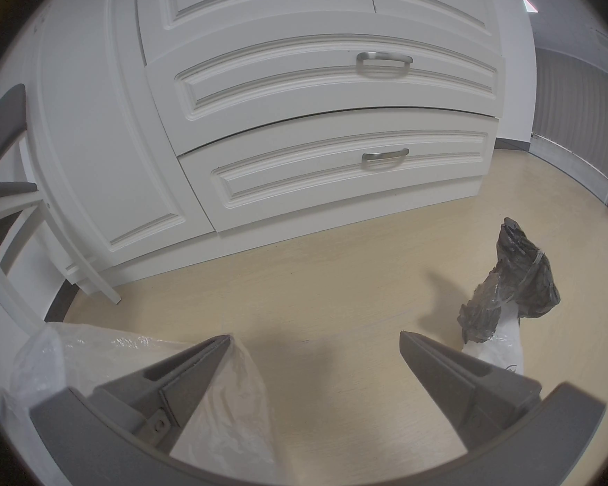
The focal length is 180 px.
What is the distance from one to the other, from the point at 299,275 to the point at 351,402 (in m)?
0.239

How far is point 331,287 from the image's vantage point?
1.065 ft

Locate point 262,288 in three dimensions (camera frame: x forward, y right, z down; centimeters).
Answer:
(35.3, -8.3, 9.1)

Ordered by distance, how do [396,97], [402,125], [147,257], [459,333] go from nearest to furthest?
[459,333] → [396,97] → [402,125] → [147,257]

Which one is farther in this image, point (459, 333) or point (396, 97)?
point (396, 97)

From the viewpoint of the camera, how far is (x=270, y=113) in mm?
260

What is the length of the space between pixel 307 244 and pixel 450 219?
1.254ft

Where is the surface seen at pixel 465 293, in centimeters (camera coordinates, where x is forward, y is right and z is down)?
(24.3, 28.5, 8.9)

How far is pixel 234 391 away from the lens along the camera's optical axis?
0.211 metres

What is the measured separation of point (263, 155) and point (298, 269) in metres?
0.234

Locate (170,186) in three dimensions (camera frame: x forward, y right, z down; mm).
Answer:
(310, -270, -114)

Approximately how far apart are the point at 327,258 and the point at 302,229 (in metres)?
0.104

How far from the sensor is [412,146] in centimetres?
32.5

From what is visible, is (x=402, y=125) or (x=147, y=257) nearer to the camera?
(x=402, y=125)

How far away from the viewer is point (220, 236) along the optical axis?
41.3cm

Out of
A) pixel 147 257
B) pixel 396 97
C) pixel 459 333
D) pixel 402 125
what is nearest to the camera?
pixel 459 333

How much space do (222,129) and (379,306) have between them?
397mm

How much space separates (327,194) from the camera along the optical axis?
0.378 meters

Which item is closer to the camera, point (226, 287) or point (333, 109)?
point (333, 109)

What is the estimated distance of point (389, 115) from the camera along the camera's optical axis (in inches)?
11.06

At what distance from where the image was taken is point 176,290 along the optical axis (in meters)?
0.394

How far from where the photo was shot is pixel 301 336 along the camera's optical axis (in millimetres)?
265

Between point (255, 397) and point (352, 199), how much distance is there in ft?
1.379
